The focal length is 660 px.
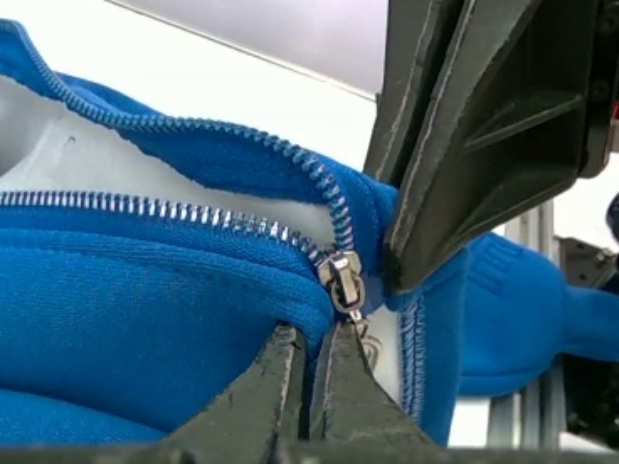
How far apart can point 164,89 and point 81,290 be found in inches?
18.50

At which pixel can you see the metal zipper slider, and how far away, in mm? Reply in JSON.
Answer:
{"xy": [347, 284], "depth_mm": 144}

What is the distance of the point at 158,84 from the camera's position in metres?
0.595

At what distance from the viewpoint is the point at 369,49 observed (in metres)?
0.705

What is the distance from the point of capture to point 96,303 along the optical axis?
0.481ft

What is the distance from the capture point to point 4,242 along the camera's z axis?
0.507 ft

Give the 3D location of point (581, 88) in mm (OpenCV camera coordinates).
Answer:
(72, -38, 172)

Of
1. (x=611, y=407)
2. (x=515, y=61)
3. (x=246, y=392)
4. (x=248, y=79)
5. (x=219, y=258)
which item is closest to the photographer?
(x=246, y=392)

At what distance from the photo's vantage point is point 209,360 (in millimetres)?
146

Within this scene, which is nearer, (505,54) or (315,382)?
(315,382)

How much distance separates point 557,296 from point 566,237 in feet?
0.531

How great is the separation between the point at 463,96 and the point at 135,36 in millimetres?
558

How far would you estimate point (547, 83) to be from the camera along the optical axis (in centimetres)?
17.3

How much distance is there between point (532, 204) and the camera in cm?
18.0

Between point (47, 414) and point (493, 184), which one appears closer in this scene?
point (47, 414)

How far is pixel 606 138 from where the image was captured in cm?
18.0

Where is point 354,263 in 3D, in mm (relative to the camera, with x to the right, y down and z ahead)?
(10, 7, 146)
